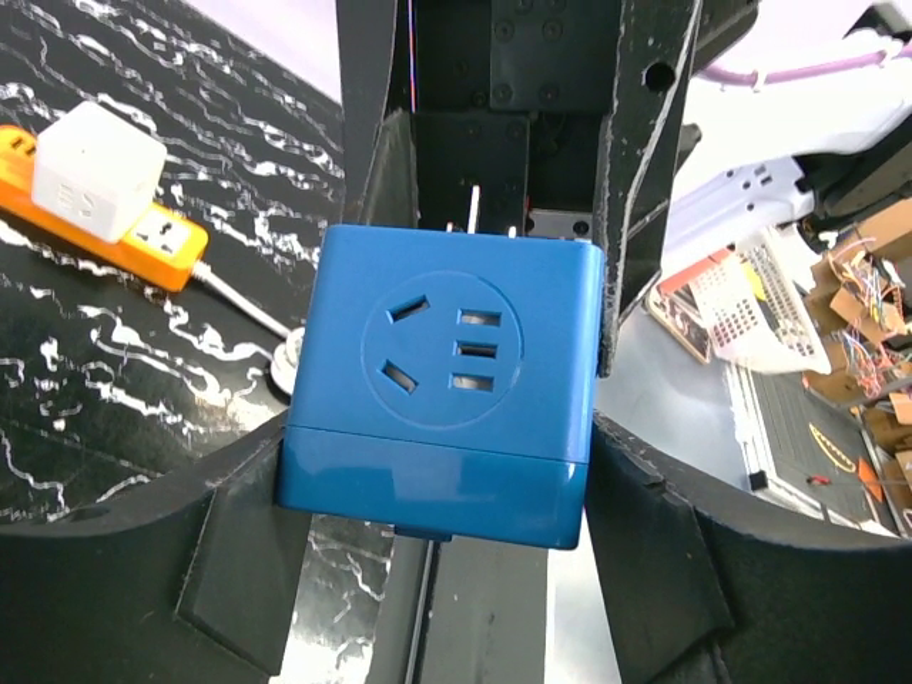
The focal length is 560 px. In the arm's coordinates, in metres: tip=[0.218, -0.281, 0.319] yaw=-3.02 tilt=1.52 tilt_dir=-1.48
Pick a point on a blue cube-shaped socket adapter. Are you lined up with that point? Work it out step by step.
Blue cube-shaped socket adapter: at (442, 412)
Going straight down, the gripper lands at: (450, 419)
Offset right in the image ≈ -0.022 m
Offset up in the image ≈ -0.021 m
Image right, in the arm's axes = (cos(yaw), sin(yaw)) = (cos(-3.02), sin(-3.02)) = (-0.993, -0.121)
Image up, in the arm's axes = (-sin(yaw), cos(yaw)) = (0.121, -0.993)
Move = offset right · image right + offset up · image up = -0.022 · (-0.993, -0.121) + (-0.021) · (0.121, -0.993) = (0.019, 0.024) m
Target = tip + move = (0.218, -0.281) + (0.019, 0.024) = (0.237, -0.257) m
Distance to move = √(0.019² + 0.024²) = 0.031 m
Lined up (within 0.02 m)? 0.031 ≥ 0.02, so no
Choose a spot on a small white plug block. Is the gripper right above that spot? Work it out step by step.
Small white plug block: at (100, 167)
Going straight down, the gripper lands at: (450, 419)
Offset right in the image ≈ -0.153 m
Offset up in the image ≈ 0.240 m
Image right, in the arm's axes = (cos(yaw), sin(yaw)) = (cos(-3.02), sin(-3.02)) = (-0.993, -0.121)
Image up, in the arm's axes = (-sin(yaw), cos(yaw)) = (0.121, -0.993)
Move = offset right · image right + offset up · image up = -0.153 · (-0.993, -0.121) + 0.240 · (0.121, -0.993) = (0.181, -0.220) m
Target = tip + move = (0.218, -0.281) + (0.181, -0.220) = (0.399, -0.501) m
Distance to move = √(0.181² + (-0.220)²) = 0.285 m
Lined up (within 0.02 m)? 0.285 ≥ 0.02, so no
